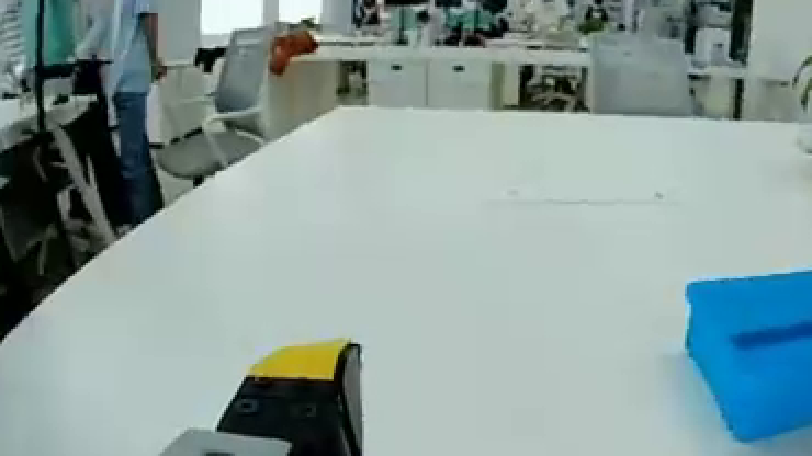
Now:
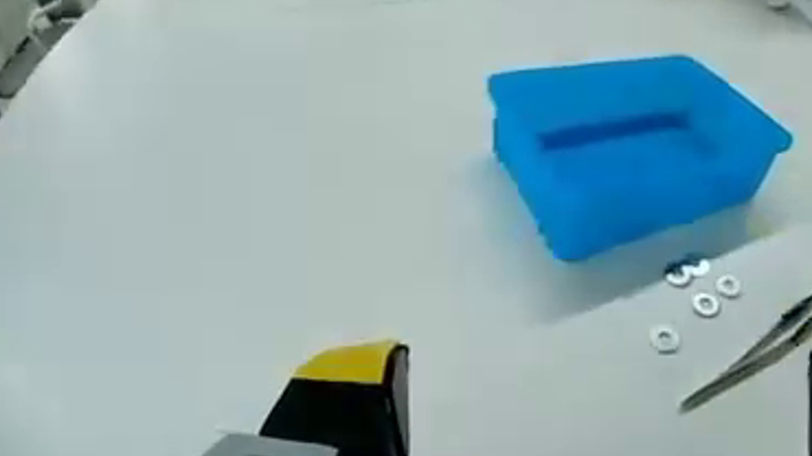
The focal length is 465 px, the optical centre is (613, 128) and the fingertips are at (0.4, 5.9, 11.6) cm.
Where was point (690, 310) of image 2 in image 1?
out of view
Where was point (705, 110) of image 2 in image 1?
out of view
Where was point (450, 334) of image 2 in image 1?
out of view
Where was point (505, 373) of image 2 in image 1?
out of view
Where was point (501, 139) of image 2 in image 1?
[694, 338]
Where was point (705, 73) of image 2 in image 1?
out of view
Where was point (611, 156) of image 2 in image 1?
[788, 355]
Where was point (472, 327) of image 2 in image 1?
out of view
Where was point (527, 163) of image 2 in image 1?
[719, 360]
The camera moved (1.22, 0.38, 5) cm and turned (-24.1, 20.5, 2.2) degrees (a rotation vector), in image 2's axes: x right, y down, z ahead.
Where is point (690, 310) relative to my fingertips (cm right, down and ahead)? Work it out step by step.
Same point in image 1: out of view, so can't triangulate
Depth by eye ≈ 22.7 cm
Right of the camera ≈ 4.0 cm
Down from the camera ≈ 9.5 cm
From the fingertips = (right, down, depth) − fingertips = (4.0, 9.5, 22.7) − (0.4, 5.9, 11.6) = (3.6, 3.6, 11.1) cm
Is that point where the fingertips would close? no
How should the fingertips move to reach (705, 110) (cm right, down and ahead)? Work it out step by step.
Same point in image 1: out of view, so can't triangulate
Depth by eye ≈ 34.7 cm
Right of the camera = (x − centre x) × depth / focal length = (705 − 613) × 34.7 / 465 = 6.9 cm
Down from the camera = (y − centre y) × depth / focal length = (110 − 128) × 34.7 / 465 = -1.3 cm
From the fingertips = (right, down, depth) − fingertips = (6.9, -1.3, 34.7) − (0.4, 5.9, 11.6) = (6.5, -7.2, 23.1) cm
Is that point where the fingertips would close? no
